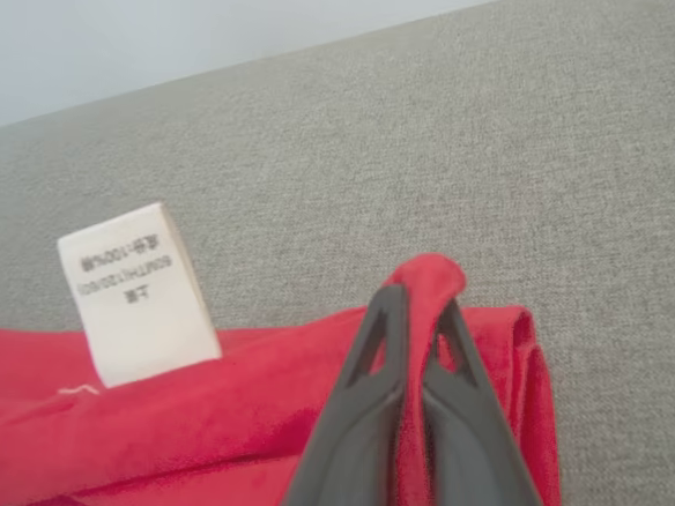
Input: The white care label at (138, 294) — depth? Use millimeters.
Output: 121
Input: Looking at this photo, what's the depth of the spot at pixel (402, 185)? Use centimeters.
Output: 20.3
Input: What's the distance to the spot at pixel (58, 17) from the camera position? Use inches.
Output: 23.8
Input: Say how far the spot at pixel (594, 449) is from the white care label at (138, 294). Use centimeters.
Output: 10.0
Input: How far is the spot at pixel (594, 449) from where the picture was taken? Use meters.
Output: 0.114
